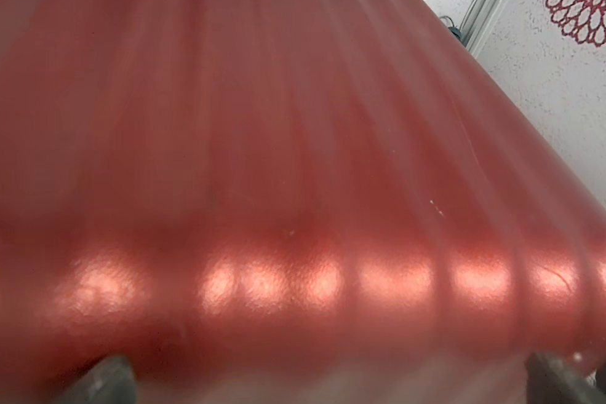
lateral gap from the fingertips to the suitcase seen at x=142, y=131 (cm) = left 6.3
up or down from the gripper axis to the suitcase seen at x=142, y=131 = up
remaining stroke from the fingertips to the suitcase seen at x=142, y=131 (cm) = 5.7
